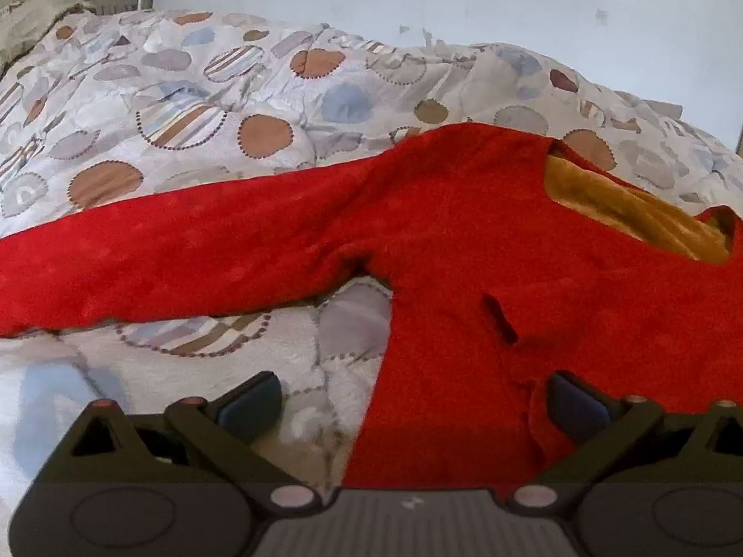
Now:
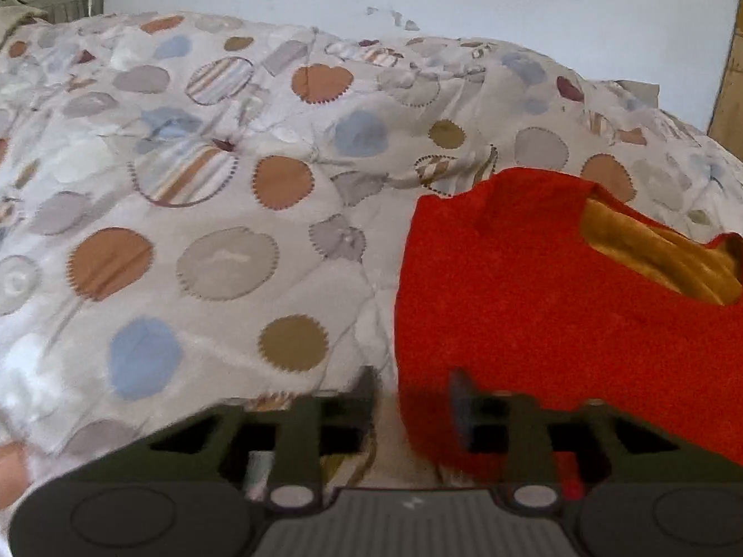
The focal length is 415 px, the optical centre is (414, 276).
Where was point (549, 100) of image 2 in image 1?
[542, 89]
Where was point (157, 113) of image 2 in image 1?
[172, 83]
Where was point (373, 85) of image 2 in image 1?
[361, 65]
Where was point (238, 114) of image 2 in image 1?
[242, 87]
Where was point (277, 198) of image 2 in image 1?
[257, 148]
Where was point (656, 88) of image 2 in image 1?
[679, 108]
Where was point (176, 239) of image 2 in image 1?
[162, 172]
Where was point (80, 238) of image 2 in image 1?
[85, 166]
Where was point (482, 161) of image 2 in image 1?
hidden
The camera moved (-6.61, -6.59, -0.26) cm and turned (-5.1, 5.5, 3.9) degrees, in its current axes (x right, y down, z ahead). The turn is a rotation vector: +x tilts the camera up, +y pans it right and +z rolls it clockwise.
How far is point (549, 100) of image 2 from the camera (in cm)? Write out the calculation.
Match in image 1: (542, 89)
Lens distortion: too large to triangulate
Depth ≈ 42.5 cm
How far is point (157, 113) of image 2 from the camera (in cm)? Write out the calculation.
Match in image 1: (172, 83)
Lens distortion: too large to triangulate
Depth ≈ 32.2 cm
